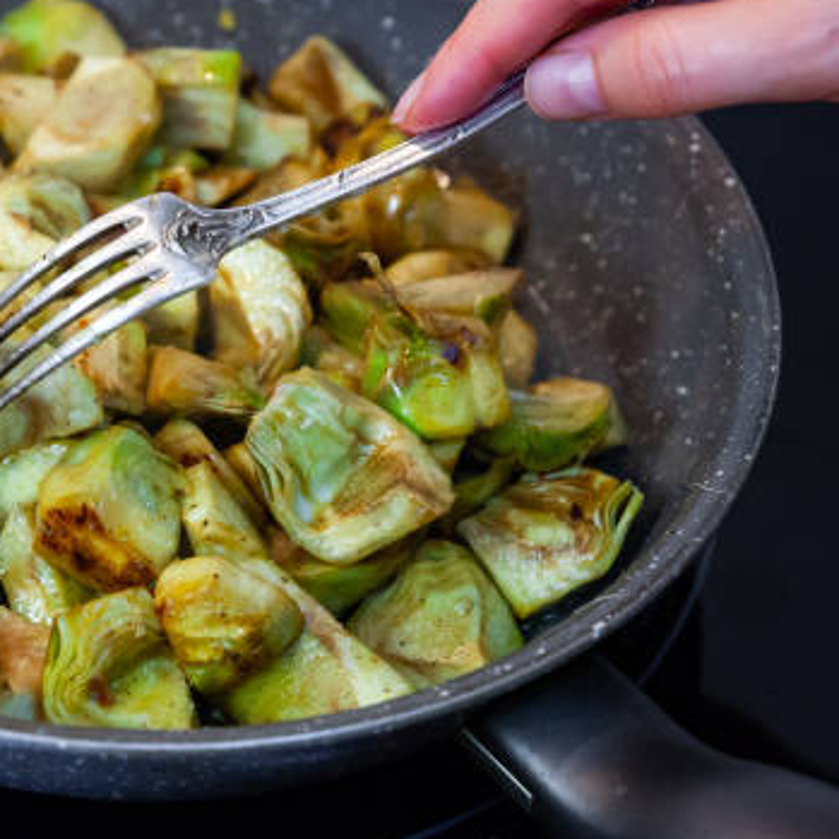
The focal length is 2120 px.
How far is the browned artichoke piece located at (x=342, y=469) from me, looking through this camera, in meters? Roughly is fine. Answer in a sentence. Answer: Measured from the camera, the browned artichoke piece located at (x=342, y=469) is 0.43 metres away.
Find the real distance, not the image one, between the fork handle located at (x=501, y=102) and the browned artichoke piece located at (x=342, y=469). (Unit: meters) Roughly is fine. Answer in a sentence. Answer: The real-world distance between the fork handle located at (x=501, y=102) and the browned artichoke piece located at (x=342, y=469) is approximately 0.08 metres.
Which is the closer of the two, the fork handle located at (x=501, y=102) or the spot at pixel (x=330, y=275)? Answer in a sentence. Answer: Of the two, the fork handle located at (x=501, y=102) and the spot at pixel (x=330, y=275), the one nearest the camera is the fork handle located at (x=501, y=102).
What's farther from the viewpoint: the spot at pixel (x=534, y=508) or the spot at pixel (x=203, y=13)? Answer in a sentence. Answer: Out of the spot at pixel (x=534, y=508) and the spot at pixel (x=203, y=13), the one further from the camera is the spot at pixel (x=203, y=13).
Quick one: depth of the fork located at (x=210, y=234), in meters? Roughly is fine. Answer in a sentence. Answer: Along the camera's viewing axis, the fork located at (x=210, y=234) is 0.43 metres out.
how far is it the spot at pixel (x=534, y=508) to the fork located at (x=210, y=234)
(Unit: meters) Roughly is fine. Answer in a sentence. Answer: Between the spot at pixel (x=534, y=508) and the fork located at (x=210, y=234), the distance is 0.09 metres.
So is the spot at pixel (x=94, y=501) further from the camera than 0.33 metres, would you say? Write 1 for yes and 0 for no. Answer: 1
